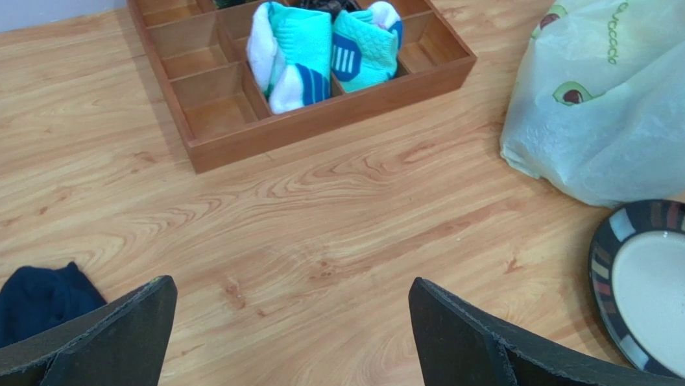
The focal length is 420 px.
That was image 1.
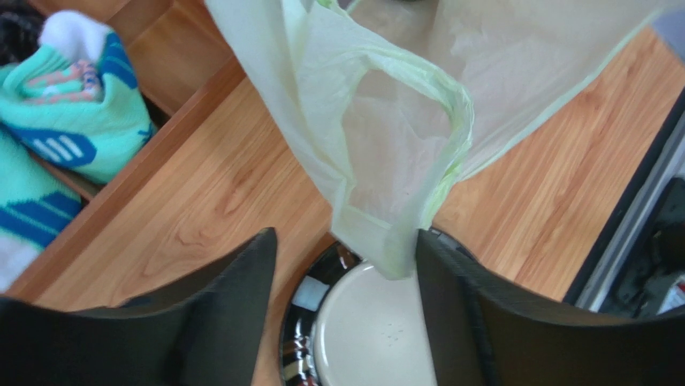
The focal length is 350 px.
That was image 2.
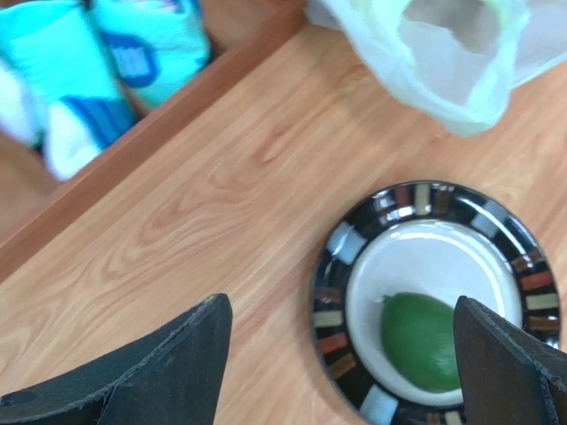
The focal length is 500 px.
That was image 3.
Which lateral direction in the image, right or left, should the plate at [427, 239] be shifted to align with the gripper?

left

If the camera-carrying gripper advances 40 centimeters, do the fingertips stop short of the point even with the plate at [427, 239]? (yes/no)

no

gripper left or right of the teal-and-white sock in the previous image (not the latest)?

right

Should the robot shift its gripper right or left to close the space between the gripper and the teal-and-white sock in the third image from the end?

right

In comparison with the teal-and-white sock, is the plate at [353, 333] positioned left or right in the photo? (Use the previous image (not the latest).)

right

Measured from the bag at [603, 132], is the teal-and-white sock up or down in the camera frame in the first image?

up

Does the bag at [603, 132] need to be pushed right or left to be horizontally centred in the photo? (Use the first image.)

left

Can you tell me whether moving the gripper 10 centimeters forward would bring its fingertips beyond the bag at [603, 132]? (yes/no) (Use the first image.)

no

